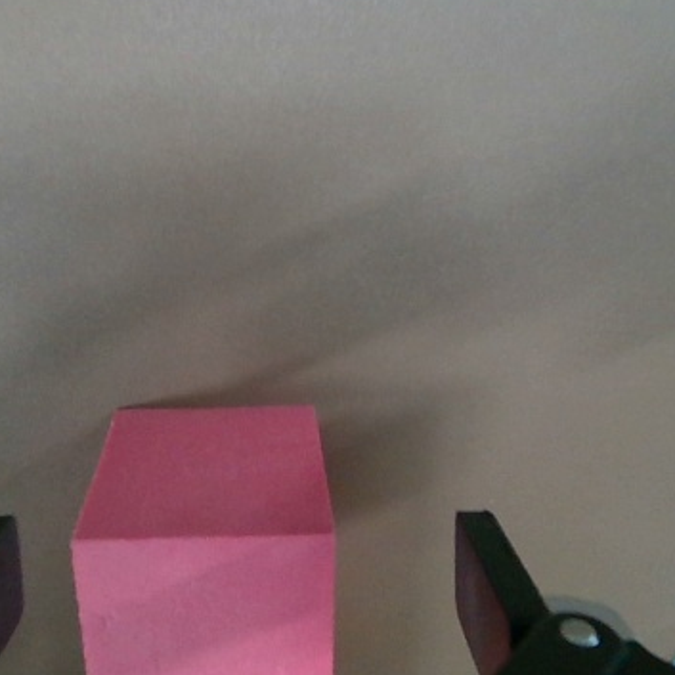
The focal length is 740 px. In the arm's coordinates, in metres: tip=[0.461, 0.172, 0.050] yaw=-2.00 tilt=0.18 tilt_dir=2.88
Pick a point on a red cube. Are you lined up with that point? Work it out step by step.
Red cube: pixel (209, 566)
Spot straight below the gripper: (239, 489)
Offset right in the picture: about -0.007 m
Offset up in the picture: about -0.011 m
Picture right, in the arm's axes = (cos(yaw), sin(yaw)) = (cos(-2.00), sin(-2.00)) = (-0.416, -0.909)
Picture up, in the arm's axes = (-sin(yaw), cos(yaw)) = (0.909, -0.416)
Move = offset right * picture right + offset up * picture up = -0.007 * (-0.416, -0.909) + (-0.011) * (0.909, -0.416) = (-0.007, 0.011) m
Goal = tip + move = (0.461, 0.172) + (-0.007, 0.011) = (0.454, 0.183) m
Distance to move = sqrt((-0.007)^2 + 0.011^2) = 0.013 m
Lined up (within 0.02 m)? 0.013 < 0.02, so yes
